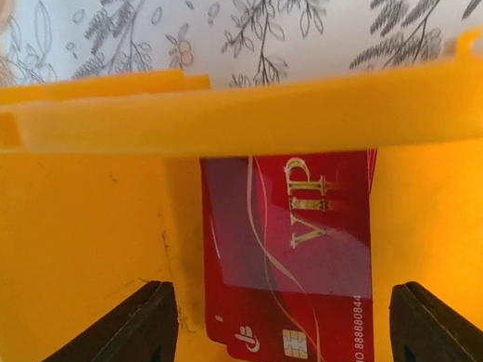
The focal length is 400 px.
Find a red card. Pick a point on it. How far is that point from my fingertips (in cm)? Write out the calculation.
Where the fingertips would meet: at (284, 302), depth ≈ 9.5 cm
Red card: at (287, 200), depth ≈ 12.5 cm
Forward = object depth − fingertip depth = 12.5 − 9.5 = 3.0 cm
Right of the fingertips ≈ 0.2 cm
Down from the fingertips ≈ -2.1 cm
Distance = √(forward² + right² + down²) = √(3.0² + 0.2² + (-2.1)²) = 3.7 cm
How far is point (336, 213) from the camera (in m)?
0.121
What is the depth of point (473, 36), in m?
0.114
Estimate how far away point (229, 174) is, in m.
0.131
